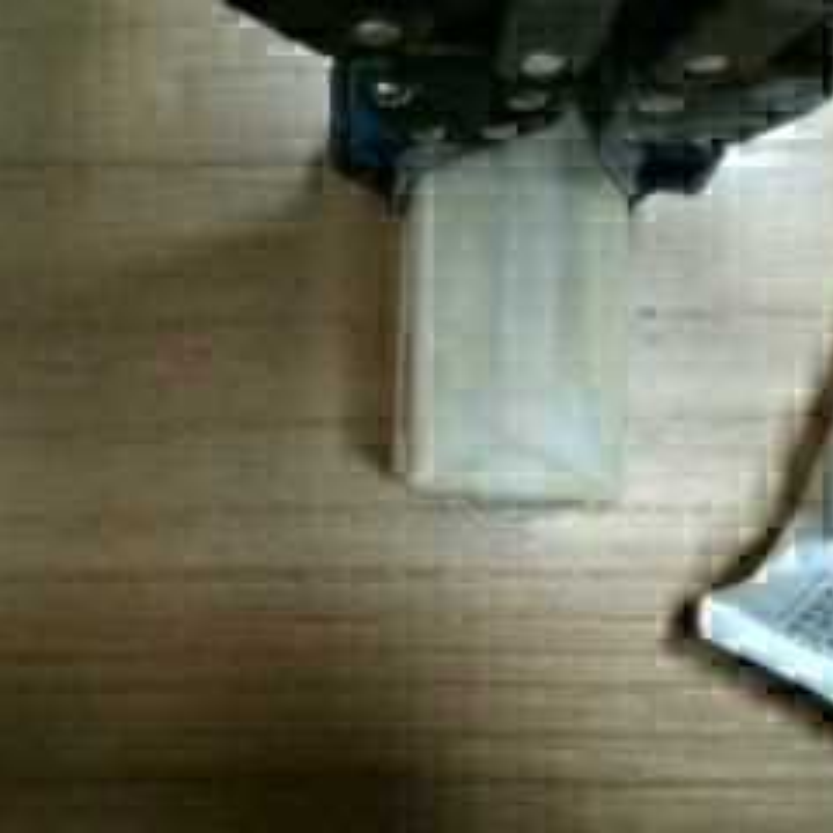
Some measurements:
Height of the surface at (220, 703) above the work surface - 0 mm.
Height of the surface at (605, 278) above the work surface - 44 mm.
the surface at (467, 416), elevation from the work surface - 44 mm.
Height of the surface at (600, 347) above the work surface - 44 mm.
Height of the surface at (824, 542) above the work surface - 20 mm.
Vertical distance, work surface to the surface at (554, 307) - 45 mm.
